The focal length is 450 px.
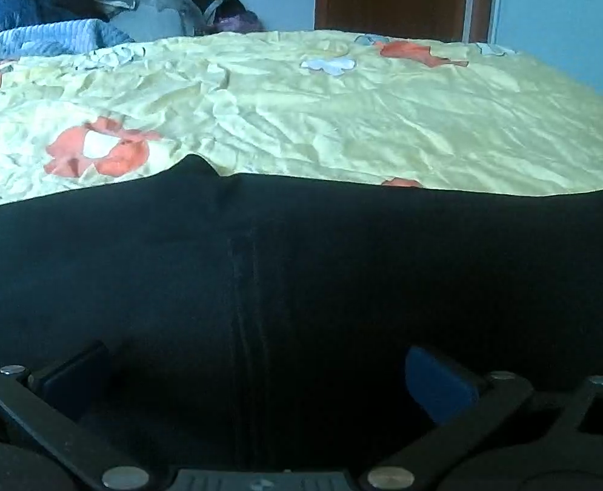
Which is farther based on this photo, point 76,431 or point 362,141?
point 362,141

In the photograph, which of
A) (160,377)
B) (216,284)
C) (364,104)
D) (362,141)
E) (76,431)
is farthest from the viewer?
(364,104)

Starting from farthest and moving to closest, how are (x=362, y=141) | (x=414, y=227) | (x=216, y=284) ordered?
1. (x=362, y=141)
2. (x=414, y=227)
3. (x=216, y=284)

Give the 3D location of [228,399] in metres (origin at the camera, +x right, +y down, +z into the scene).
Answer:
(-0.024, 0.051, 0.141)

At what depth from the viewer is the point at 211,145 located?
0.307m

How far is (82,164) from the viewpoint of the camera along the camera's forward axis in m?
0.280

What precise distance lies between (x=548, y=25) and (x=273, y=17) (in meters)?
1.628

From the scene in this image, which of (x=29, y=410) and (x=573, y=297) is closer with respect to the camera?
(x=29, y=410)

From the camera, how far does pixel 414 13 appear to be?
231.6cm

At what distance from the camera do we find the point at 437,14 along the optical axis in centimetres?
233.9

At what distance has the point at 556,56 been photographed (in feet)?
3.406

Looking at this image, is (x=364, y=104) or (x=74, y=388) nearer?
(x=74, y=388)

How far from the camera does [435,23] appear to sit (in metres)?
2.366

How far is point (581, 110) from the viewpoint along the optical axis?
43.4cm

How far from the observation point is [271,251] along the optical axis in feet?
0.621

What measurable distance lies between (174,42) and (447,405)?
631 millimetres

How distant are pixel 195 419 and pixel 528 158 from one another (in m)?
0.303

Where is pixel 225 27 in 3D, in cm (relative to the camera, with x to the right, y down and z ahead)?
(-35.3, -105.5, 198.0)

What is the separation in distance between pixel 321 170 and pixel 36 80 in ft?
1.359

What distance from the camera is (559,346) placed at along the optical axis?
164 millimetres

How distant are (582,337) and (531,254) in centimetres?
5.2

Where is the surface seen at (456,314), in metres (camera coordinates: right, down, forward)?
(0.064, 0.028, 0.176)

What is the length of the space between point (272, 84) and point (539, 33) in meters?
1.098
